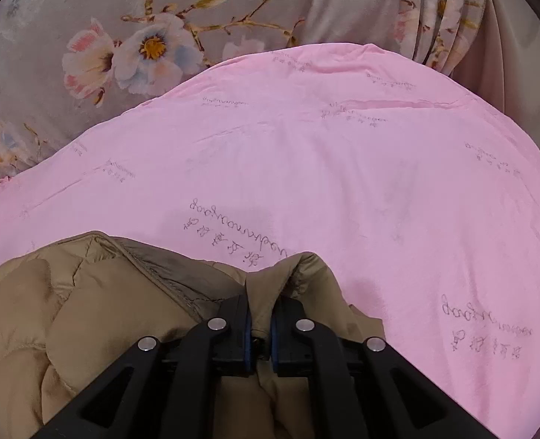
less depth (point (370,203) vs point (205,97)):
Point (370,203).
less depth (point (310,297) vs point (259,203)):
Point (310,297).
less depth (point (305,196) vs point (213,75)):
Point (305,196).
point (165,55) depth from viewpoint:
0.387 m.
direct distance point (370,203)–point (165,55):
0.529 m.
